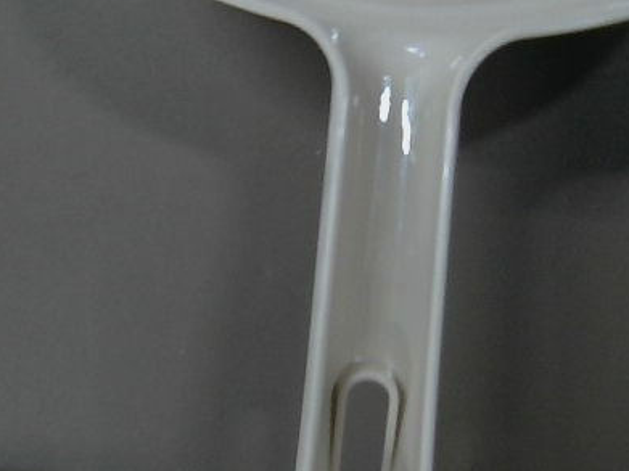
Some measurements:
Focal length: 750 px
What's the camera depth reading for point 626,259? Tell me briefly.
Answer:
Maybe 26.0 cm.
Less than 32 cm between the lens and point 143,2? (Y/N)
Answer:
Y
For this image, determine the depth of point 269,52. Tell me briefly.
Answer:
Close to 25.1 cm.
